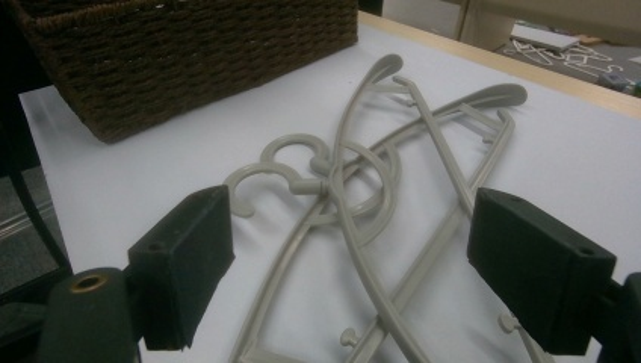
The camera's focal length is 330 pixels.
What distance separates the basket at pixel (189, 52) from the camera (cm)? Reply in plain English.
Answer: About 35 cm from the camera.
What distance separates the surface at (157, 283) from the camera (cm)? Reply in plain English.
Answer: About 7 cm from the camera.
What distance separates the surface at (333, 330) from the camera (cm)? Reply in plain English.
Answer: About 20 cm from the camera.
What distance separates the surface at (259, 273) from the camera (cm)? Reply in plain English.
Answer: About 23 cm from the camera.
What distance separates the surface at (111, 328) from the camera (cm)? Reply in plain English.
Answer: About 5 cm from the camera.
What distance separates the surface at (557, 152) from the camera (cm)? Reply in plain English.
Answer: About 31 cm from the camera.
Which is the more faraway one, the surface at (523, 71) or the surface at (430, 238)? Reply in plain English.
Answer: The surface at (523, 71) is deeper.
